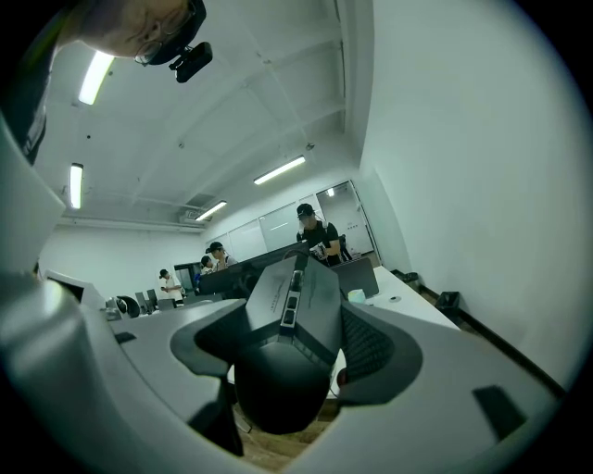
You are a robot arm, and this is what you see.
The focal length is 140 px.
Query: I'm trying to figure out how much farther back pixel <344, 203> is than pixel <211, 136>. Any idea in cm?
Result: about 123cm
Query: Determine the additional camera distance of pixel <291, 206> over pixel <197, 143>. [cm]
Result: about 139cm
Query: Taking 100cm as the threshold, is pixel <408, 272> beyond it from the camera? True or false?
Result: true
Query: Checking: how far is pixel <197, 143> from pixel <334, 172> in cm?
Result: about 300cm
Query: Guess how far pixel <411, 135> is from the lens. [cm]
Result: about 89cm
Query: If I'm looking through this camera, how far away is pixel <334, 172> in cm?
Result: about 313cm
